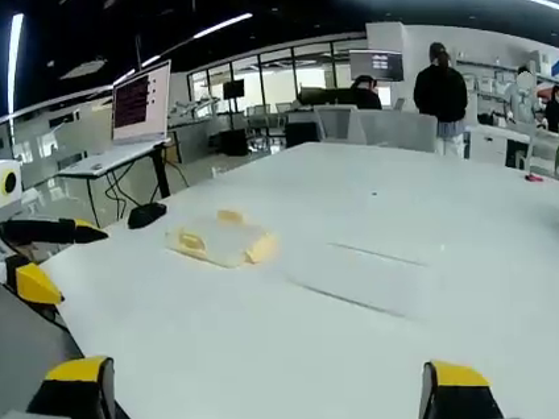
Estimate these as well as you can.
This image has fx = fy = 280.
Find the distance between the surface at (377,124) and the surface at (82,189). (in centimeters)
Approx. 340.3 centimeters
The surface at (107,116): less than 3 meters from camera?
No
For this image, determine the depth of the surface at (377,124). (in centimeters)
Approx. 121.3 centimeters
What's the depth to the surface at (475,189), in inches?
Approx. 23.5 inches
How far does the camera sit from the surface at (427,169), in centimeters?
Approx. 77.3 centimeters
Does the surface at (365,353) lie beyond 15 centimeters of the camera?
Yes
